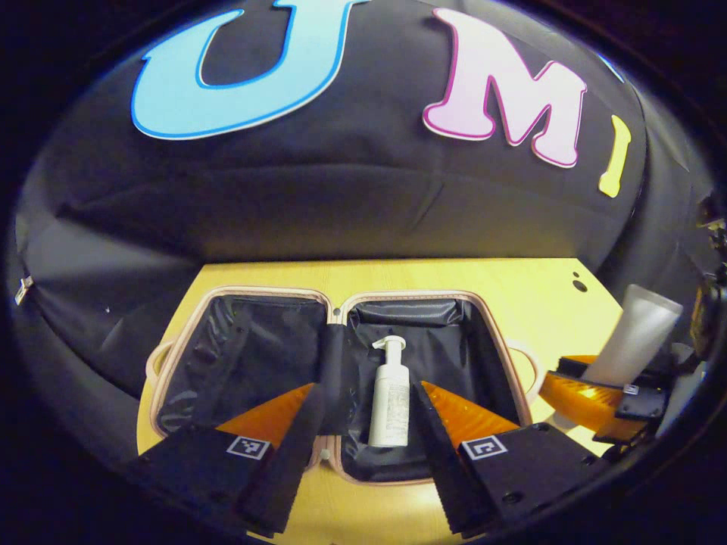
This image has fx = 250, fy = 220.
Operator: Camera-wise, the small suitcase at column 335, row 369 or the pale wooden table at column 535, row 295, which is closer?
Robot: It's the small suitcase.
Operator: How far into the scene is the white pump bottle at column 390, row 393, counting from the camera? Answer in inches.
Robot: It's 10.5 in away.
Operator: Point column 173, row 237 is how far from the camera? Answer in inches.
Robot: The depth is 14.8 in.
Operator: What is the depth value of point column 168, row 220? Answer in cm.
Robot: The camera is 33.2 cm from point column 168, row 220.
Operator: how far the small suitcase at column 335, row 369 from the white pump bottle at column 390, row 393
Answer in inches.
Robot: Estimated: 3.0 in.
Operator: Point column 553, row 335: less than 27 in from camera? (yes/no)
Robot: Yes.
